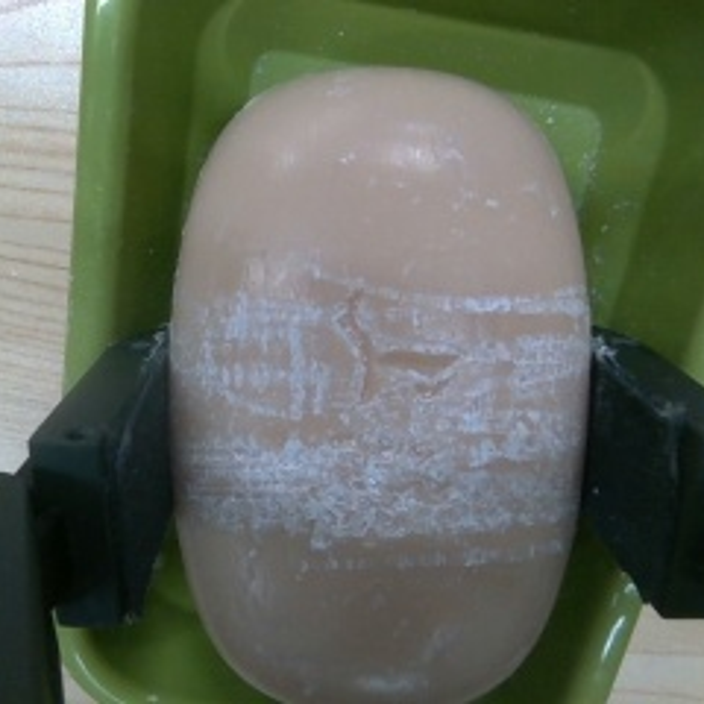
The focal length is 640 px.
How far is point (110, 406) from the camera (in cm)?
7.0
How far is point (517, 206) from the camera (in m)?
0.072
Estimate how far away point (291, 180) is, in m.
0.070
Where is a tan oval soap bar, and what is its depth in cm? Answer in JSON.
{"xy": [379, 332], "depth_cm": 7.0}
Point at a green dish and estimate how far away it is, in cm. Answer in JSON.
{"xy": [670, 86], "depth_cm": 10.1}
